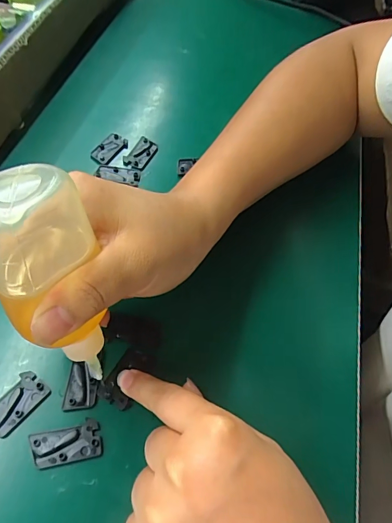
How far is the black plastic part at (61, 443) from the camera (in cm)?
19.6
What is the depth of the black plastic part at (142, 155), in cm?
31.5
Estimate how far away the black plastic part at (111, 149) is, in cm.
31.5
